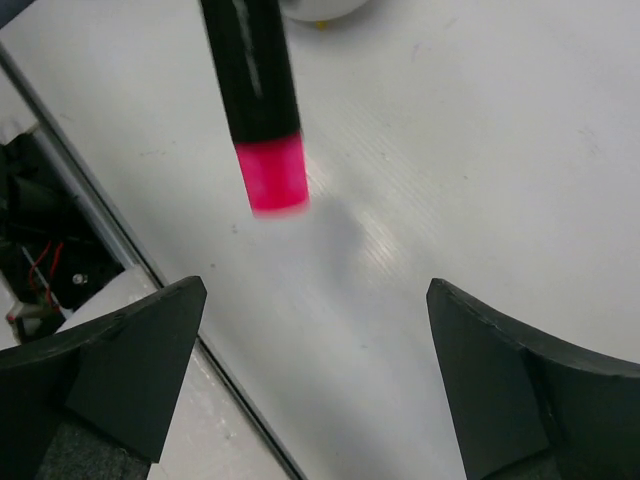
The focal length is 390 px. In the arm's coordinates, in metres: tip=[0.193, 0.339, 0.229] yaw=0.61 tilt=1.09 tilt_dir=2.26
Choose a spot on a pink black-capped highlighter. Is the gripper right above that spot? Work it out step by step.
Pink black-capped highlighter: at (274, 164)
Spot straight below the gripper: (360, 308)
Gap right in the image ≈ -0.019 m
Gap up in the image ≈ 0.053 m
Image right, in the arm's axes = (cos(yaw), sin(yaw)) = (cos(0.61), sin(0.61)) = (0.820, 0.573)
Image up, in the arm's axes = (-sin(yaw), cos(yaw)) = (-0.573, 0.820)
Move = gap right × image right + gap up × image up = -0.019 × (0.820, 0.573) + 0.053 × (-0.573, 0.820) = (-0.046, 0.033) m
Goal = tip + move = (0.193, 0.339) + (-0.046, 0.033) = (0.147, 0.372) m
Length of the move = √((-0.046)² + 0.033²) = 0.057 m
Lined up (within 0.02 m)? 0.057 ≥ 0.02, so no
